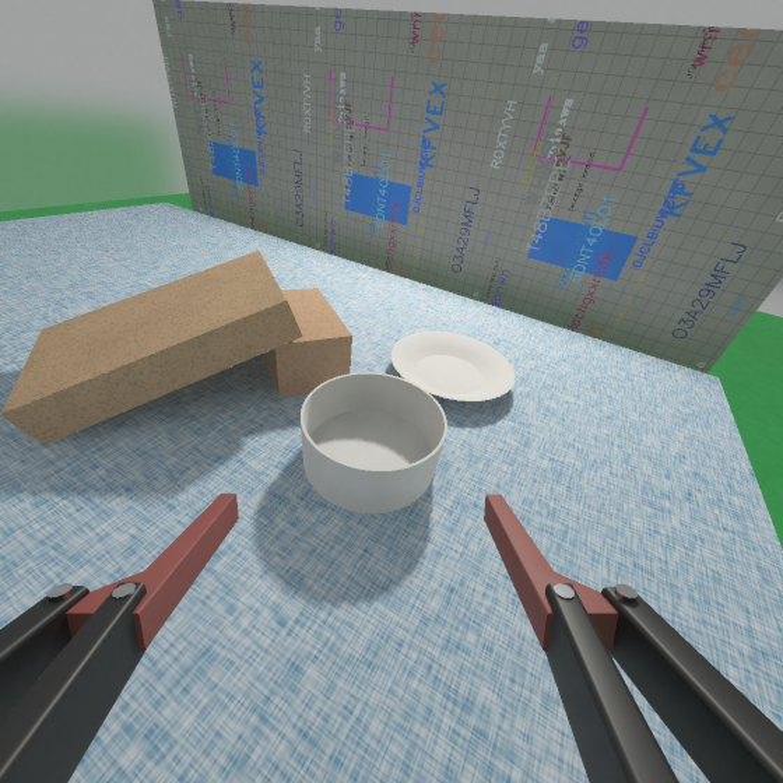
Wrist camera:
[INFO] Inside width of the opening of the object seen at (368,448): 0.12m
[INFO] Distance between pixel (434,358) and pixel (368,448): 0.19m
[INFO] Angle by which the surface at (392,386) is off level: 89 degrees
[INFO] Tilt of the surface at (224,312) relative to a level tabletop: 19 degrees
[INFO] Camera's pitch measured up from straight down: 53 degrees
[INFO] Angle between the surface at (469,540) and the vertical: 90 degrees
